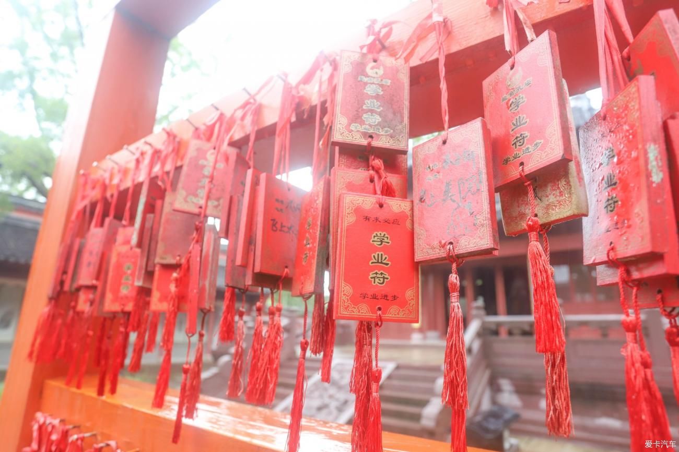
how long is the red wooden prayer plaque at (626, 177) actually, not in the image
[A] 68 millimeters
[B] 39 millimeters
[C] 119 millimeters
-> [C]
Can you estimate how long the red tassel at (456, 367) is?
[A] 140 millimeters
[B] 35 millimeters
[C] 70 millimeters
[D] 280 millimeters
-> [A]
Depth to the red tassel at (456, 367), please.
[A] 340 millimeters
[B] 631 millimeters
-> [A]
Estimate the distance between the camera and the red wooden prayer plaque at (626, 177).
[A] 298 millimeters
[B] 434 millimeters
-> [A]
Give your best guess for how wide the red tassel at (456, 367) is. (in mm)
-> 16 millimeters.
